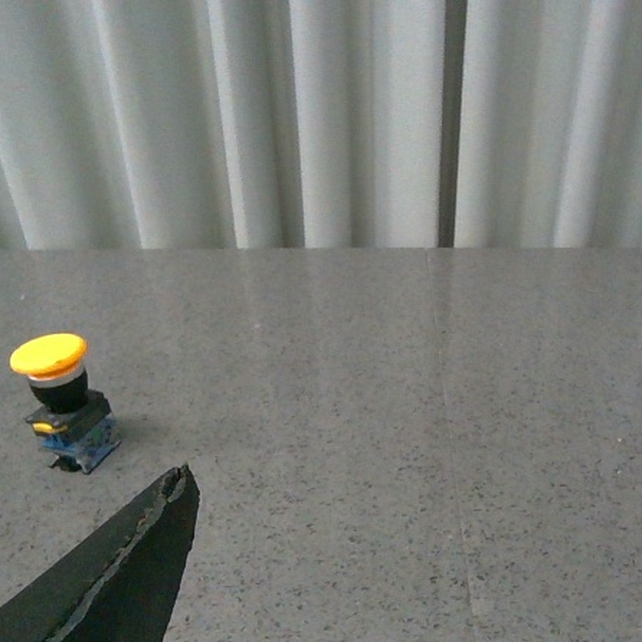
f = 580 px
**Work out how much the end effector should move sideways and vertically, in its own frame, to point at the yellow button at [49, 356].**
Left 7.1 in; down 3.5 in

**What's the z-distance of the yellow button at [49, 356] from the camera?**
12.3 in

